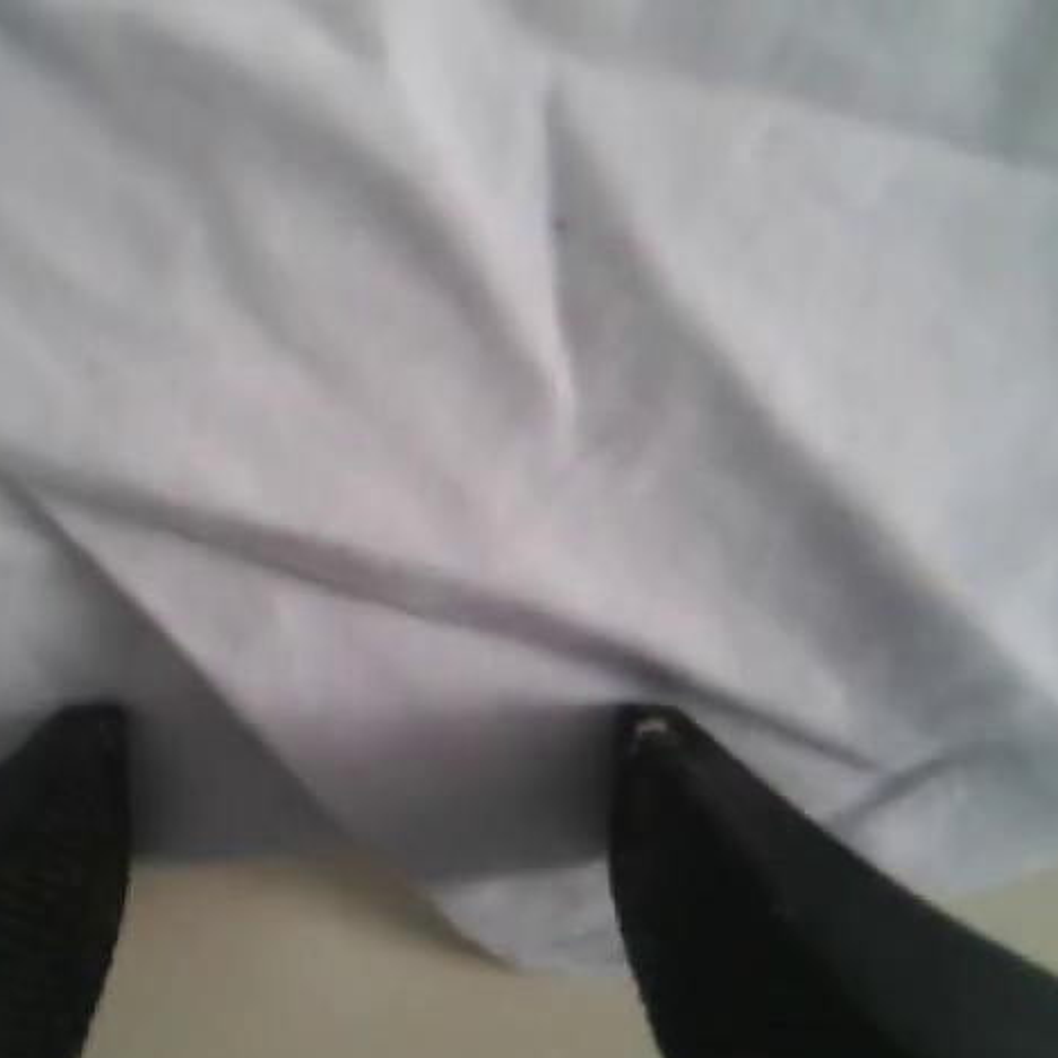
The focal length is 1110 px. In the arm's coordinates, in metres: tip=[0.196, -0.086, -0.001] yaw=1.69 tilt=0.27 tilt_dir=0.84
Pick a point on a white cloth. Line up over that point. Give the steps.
White cloth: pixel (439, 408)
Going straight down, the gripper lands at: (371, 747)
Gap right in the image ≈ 0.008 m
Gap up in the image ≈ 0.039 m
Image right, in the arm's axes = (cos(yaw), sin(yaw)) = (cos(1.69), sin(1.69)) = (-0.119, 0.993)
Image up, in the arm's axes = (-sin(yaw), cos(yaw)) = (-0.993, -0.119)
Move = gap right × image right + gap up × image up = 0.008 × (-0.119, 0.993) + 0.039 × (-0.993, -0.119) = (-0.040, 0.003) m
New position = tip + move = (0.196, -0.086) + (-0.040, 0.003) = (0.156, -0.083) m
Length of the move = √((-0.040)² + 0.003²) = 0.040 m
Lined up already (within 0.02 m)? 0.040 ≥ 0.02, so no
